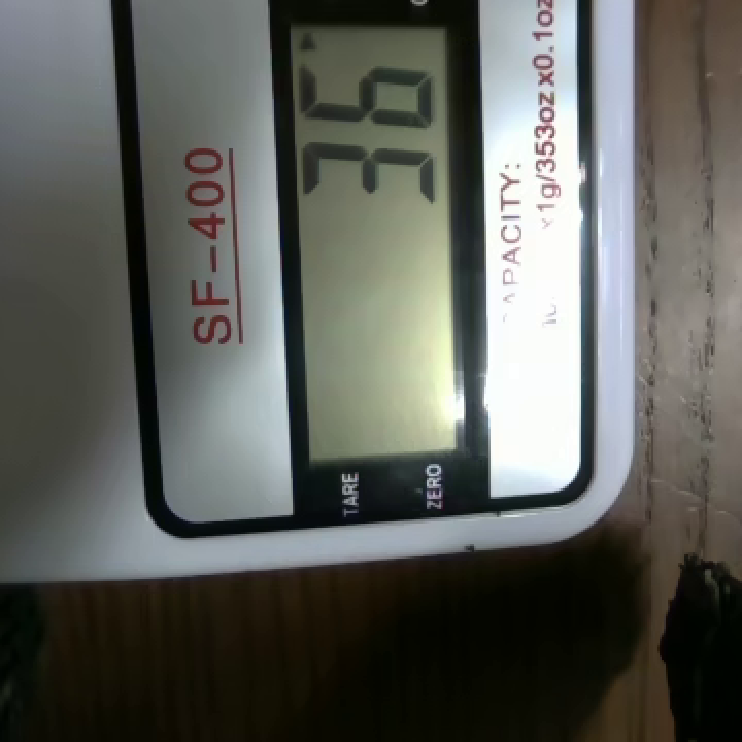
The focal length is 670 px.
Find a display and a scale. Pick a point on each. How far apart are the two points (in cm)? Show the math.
Display: at (365, 69), depth: about 8.3 cm
Scale: at (205, 330), depth: about 8.3 cm
Difference in the image plane: about 3.8 cm
Depth difference = 8.3 - 8.3 = 0.0 cm
Straight-line distance = sqrt(difference in the image plane^2 + depth difference^2) = sqrt(3.8^2 + 0.0^2) = 3.8 cm
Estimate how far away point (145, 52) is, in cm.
8.0
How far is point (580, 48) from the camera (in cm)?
8.7
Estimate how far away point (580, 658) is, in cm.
10.8
